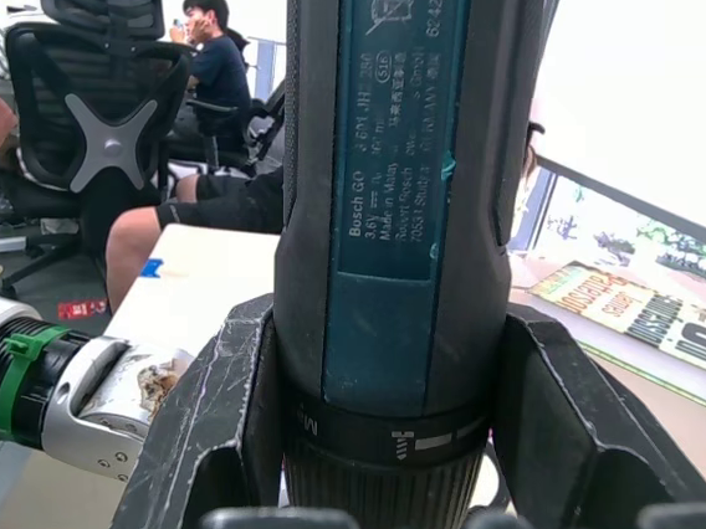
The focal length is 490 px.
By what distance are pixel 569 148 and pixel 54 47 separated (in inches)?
51.72

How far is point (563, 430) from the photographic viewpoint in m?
0.062

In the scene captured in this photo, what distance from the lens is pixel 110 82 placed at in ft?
4.276

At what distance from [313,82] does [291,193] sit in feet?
0.050

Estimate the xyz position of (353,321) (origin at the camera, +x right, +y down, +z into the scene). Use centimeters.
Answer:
(0.0, 0.8, 6.8)

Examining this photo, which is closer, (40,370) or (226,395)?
(226,395)

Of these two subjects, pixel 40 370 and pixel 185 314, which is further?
pixel 185 314

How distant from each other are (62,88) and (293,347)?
1477mm

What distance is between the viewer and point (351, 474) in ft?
0.252

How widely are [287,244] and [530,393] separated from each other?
0.133 ft

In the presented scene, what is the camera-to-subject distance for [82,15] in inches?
47.00

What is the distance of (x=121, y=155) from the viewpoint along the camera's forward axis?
1.425 metres

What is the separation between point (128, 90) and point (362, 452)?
1.500m

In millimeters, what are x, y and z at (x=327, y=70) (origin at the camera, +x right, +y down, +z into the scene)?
(-3, -24, 61)

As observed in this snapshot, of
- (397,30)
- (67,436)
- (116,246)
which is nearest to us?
(397,30)

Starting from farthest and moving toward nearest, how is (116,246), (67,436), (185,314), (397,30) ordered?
(116,246) > (185,314) > (67,436) > (397,30)

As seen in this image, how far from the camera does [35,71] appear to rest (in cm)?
121.6

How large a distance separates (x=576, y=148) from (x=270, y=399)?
4.228 ft

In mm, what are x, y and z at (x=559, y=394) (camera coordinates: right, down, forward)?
(26, 17, 63)

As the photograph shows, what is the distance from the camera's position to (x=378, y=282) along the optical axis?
66 mm

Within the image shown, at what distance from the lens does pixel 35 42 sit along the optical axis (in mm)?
1171

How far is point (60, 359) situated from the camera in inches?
8.20
